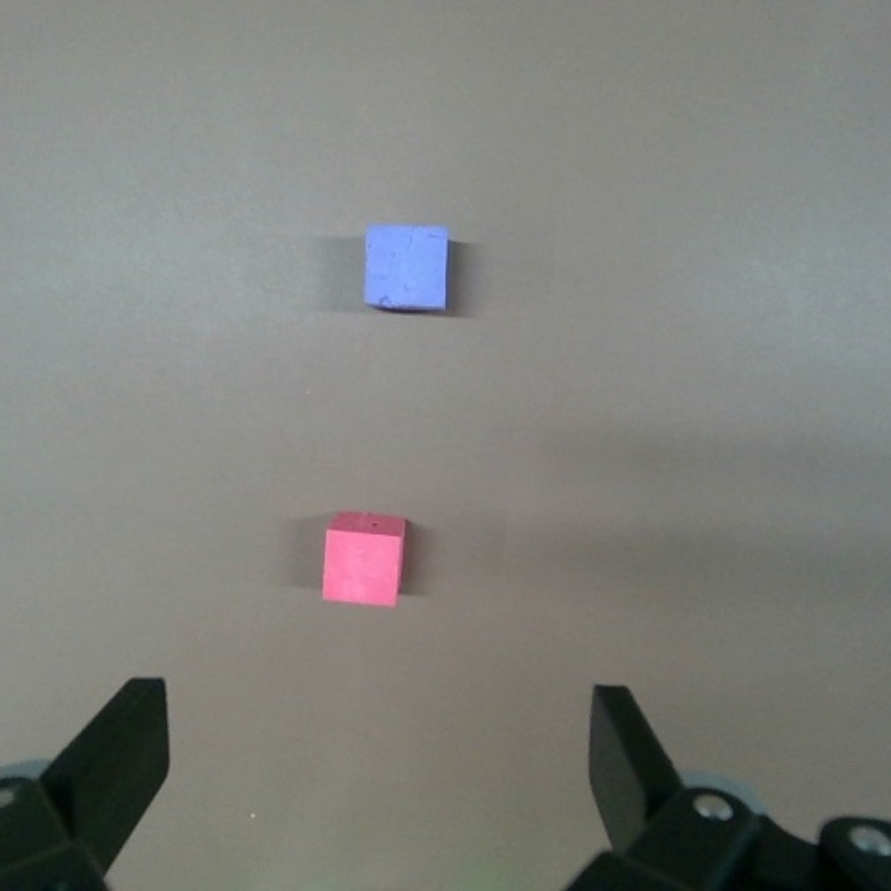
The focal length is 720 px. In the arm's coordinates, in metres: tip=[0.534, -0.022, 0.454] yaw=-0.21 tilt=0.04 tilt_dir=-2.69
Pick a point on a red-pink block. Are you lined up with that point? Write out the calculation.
Red-pink block: at (364, 542)
Going straight down, the gripper lands at: (429, 466)
Offset right in the picture: about -0.051 m
Offset up in the picture: about -0.054 m
Picture right, in the arm's axes = (cos(yaw), sin(yaw)) = (cos(-0.21), sin(-0.21)) = (0.978, -0.208)
Picture up, in the arm's axes = (-sin(yaw), cos(yaw)) = (0.208, 0.978)
Move = offset right * picture right + offset up * picture up = -0.051 * (0.978, -0.208) + (-0.054) * (0.208, 0.978) = (-0.061, -0.042) m
Target = tip + move = (0.534, -0.022) + (-0.061, -0.042) = (0.473, -0.064) m
Length of the move = sqrt((-0.061)^2 + (-0.042)^2) = 0.074 m
Lined up (within 0.02 m)? 0.074 >= 0.02, so no
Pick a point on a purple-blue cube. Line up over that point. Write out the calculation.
Purple-blue cube: at (405, 255)
Going straight down, the gripper lands at: (429, 466)
Offset right in the picture: about -0.014 m
Offset up in the picture: about 0.168 m
Picture right, in the arm's axes = (cos(yaw), sin(yaw)) = (cos(-0.21), sin(-0.21)) = (0.978, -0.208)
Picture up, in the arm's axes = (-sin(yaw), cos(yaw)) = (0.208, 0.978)
Move = offset right * picture right + offset up * picture up = -0.014 * (0.978, -0.208) + 0.168 * (0.208, 0.978) = (0.021, 0.167) m
Target = tip + move = (0.534, -0.022) + (0.021, 0.167) = (0.555, 0.145) m
Length of the move = sqrt(0.021^2 + 0.167^2) = 0.168 m
Lined up already (within 0.02 m)? 0.168 >= 0.02, so no
